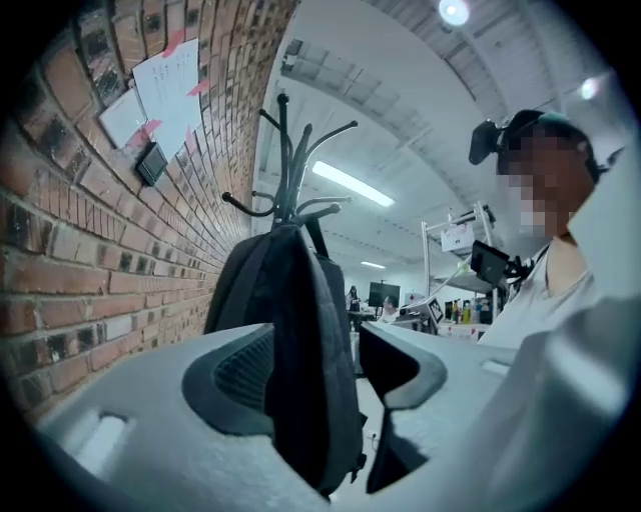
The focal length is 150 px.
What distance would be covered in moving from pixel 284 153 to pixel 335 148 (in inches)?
72.10

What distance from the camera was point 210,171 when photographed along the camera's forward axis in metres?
0.602

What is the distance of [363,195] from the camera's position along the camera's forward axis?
2.522 metres

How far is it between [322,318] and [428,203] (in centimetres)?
302.4

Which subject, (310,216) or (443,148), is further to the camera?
(443,148)

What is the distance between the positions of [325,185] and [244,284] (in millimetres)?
2593

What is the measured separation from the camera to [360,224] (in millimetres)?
3498

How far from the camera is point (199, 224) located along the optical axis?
678mm

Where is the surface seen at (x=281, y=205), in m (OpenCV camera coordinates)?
(-0.088, -0.110, 0.322)

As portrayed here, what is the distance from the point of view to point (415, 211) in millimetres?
2624

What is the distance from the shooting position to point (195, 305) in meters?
0.832

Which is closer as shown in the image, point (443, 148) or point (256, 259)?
point (256, 259)

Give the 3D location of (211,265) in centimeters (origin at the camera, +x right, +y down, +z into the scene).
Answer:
(-89.2, 9.0, 107.4)

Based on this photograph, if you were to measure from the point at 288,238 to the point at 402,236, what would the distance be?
13.614 ft

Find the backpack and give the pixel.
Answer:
(289, 331)

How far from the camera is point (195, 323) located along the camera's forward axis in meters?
0.851

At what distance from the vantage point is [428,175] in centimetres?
172.0

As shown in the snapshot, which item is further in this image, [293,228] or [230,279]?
[293,228]
